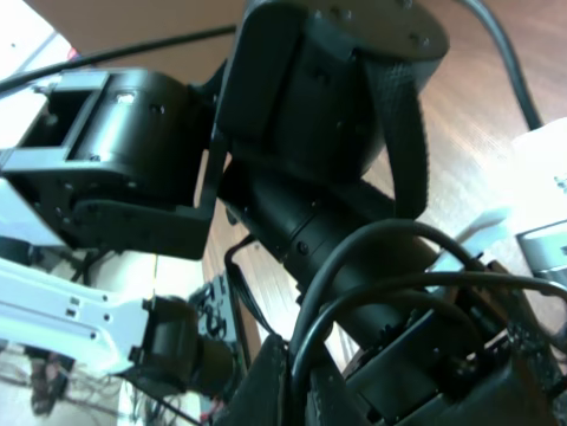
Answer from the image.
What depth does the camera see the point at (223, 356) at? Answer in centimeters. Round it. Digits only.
44
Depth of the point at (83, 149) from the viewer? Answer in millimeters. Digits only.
140
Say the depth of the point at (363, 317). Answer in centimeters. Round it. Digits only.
15
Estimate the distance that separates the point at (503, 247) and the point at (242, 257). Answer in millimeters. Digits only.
356
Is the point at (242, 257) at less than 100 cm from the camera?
Yep
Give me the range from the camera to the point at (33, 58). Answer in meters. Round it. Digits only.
2.03
